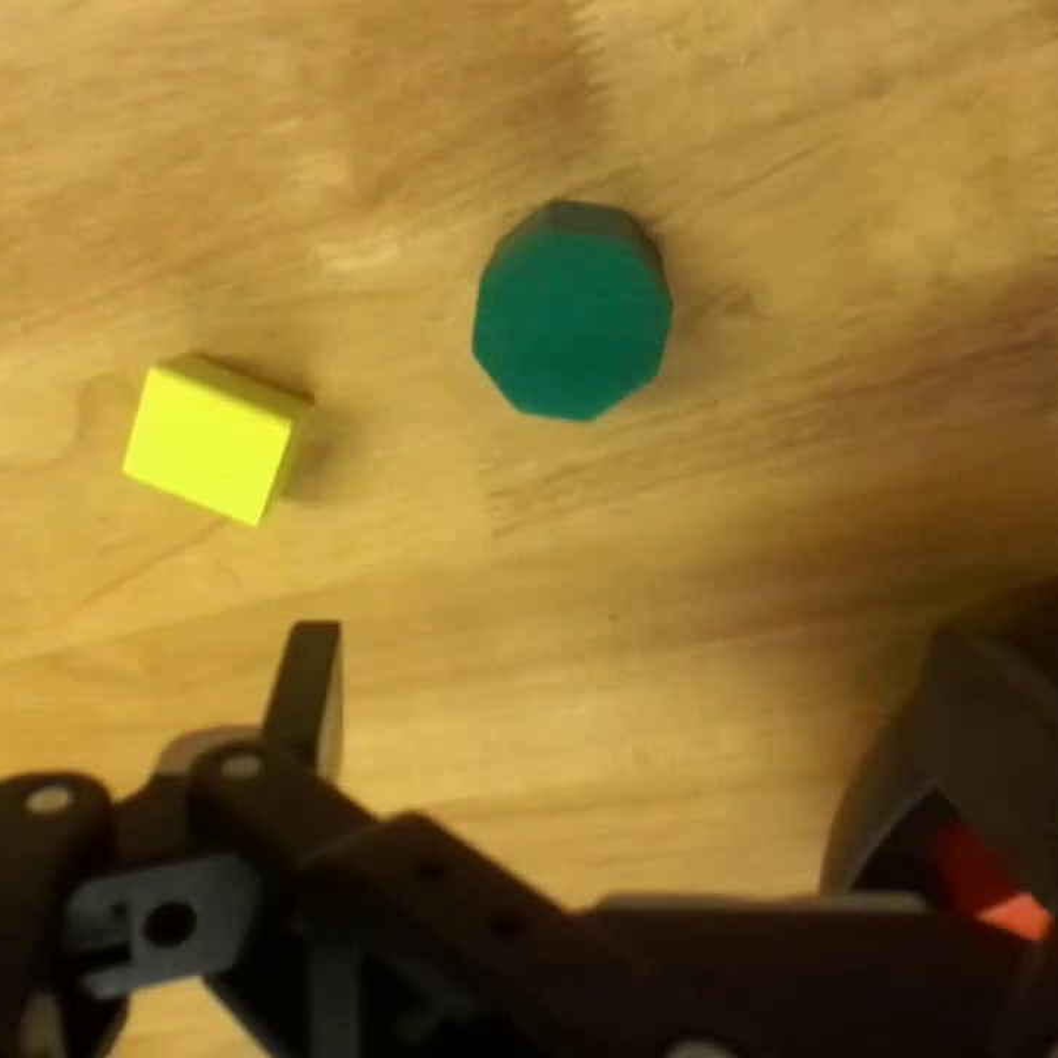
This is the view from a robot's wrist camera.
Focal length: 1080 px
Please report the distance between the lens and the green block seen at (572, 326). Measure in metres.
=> Approximately 0.209 metres
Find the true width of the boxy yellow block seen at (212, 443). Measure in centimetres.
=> Approximately 3.6 centimetres
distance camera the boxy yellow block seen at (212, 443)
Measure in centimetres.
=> Approximately 24.3 centimetres
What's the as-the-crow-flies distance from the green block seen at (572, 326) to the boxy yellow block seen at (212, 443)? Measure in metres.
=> Approximately 0.086 metres
